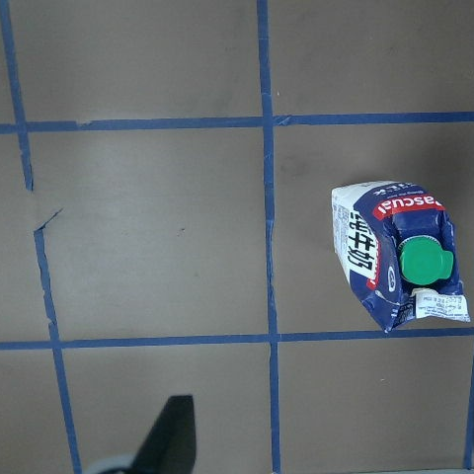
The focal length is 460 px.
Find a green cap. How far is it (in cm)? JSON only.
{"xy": [426, 264], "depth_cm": 30.3}
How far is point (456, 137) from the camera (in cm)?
47.1
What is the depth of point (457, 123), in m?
0.467
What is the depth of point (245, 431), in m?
0.551
